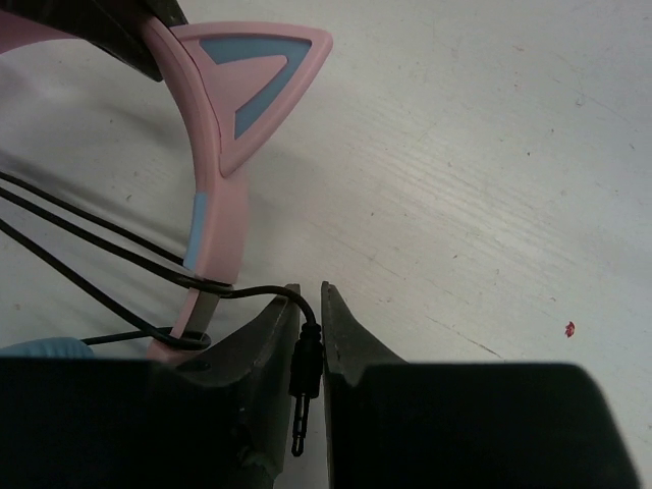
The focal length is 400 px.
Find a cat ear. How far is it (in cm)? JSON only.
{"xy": [257, 66], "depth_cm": 12.1}
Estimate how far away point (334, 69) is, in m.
0.197
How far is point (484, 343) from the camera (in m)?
0.167
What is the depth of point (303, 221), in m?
0.179
